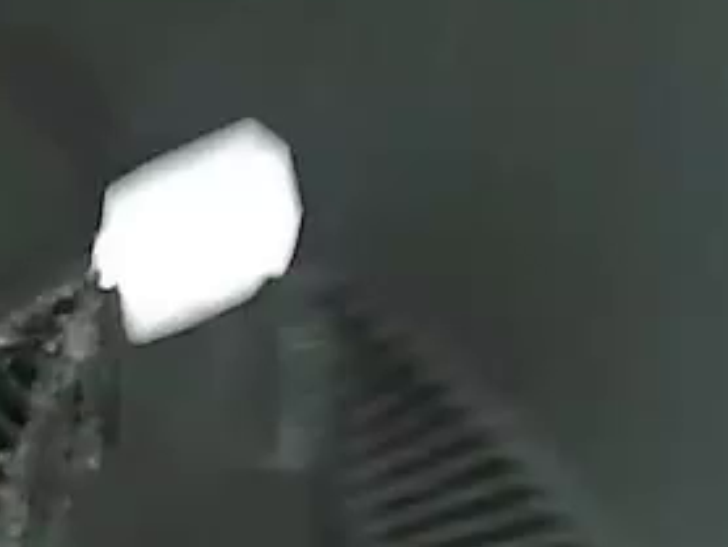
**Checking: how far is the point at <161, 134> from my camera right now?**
33.3 centimetres

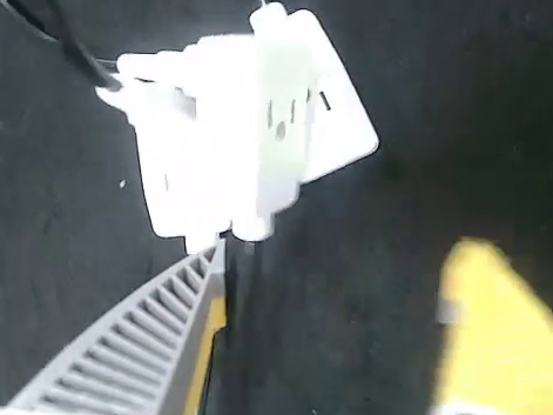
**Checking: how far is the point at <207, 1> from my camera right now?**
18.8 centimetres

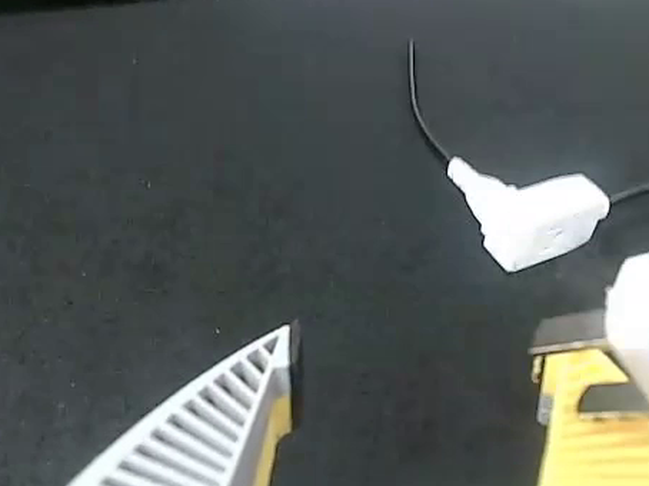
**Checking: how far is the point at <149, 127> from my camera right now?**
34.6 centimetres

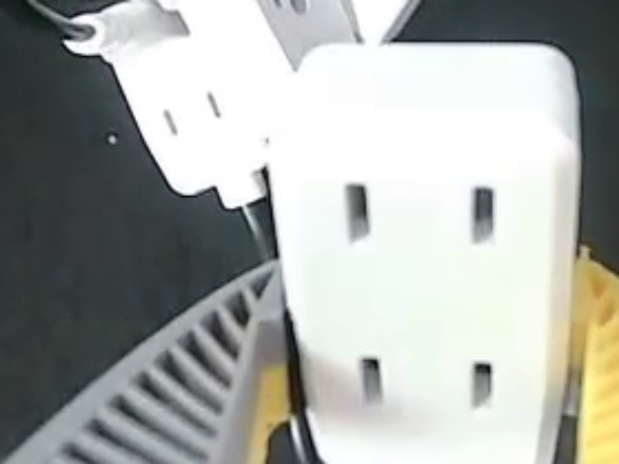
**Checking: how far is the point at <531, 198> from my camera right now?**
10.6 centimetres

